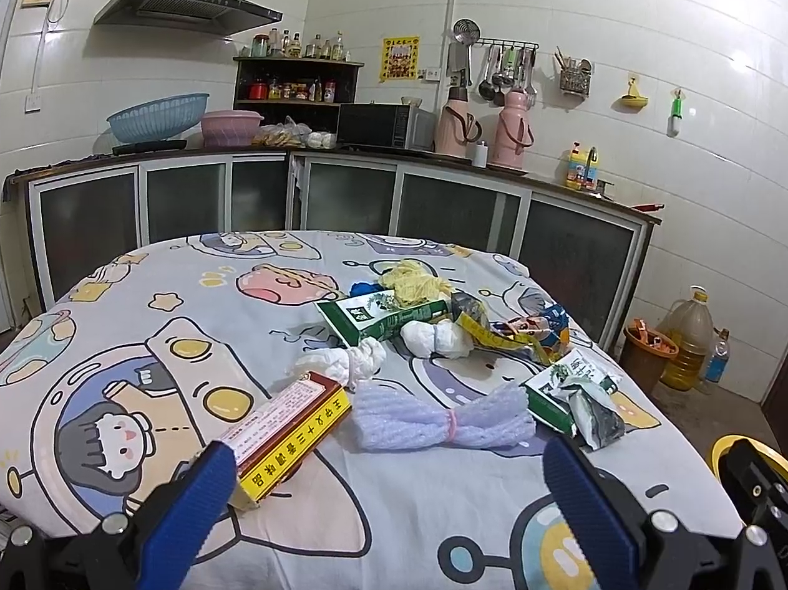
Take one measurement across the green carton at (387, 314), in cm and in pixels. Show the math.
True size ≈ 15.3 cm
Edges: (327, 325), (448, 304)
Apparent size = sqrt((448 - 327)^2 + (325 - 304)^2) = 123 px
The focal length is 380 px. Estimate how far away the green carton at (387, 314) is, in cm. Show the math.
Depth = focal length * true size / apparent size = 380 * 15.3 / 123 = 47.3 cm
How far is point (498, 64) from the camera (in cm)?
162.6
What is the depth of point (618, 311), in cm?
130.7
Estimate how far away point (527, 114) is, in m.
1.561
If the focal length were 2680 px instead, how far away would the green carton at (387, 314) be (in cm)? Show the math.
Depth = focal length * true size / apparent size = 2680 * 15.3 / 123 = 333.4 cm
